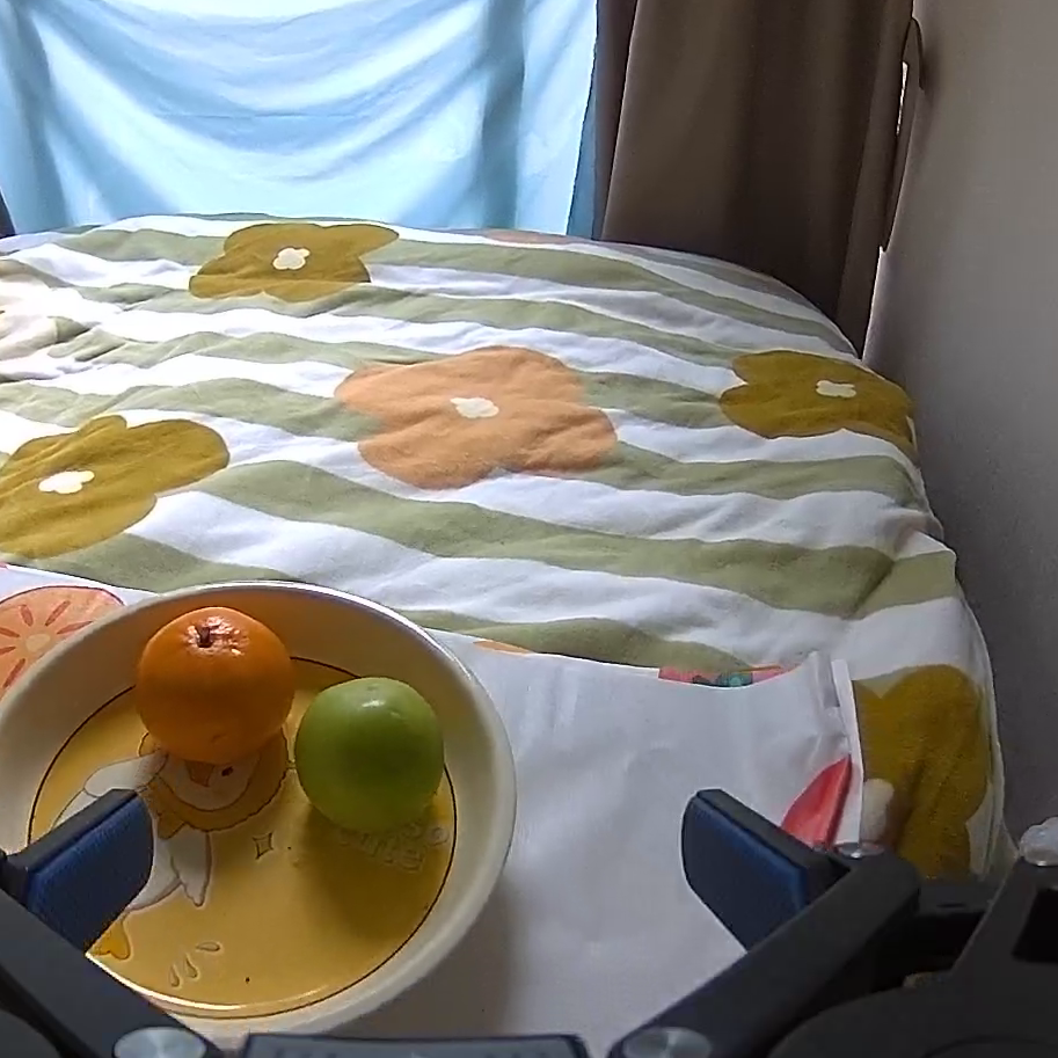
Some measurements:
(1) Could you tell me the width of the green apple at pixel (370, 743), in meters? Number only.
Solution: 0.052
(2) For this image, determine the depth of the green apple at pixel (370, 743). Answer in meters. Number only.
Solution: 0.286
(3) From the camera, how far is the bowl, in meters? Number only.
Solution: 0.279
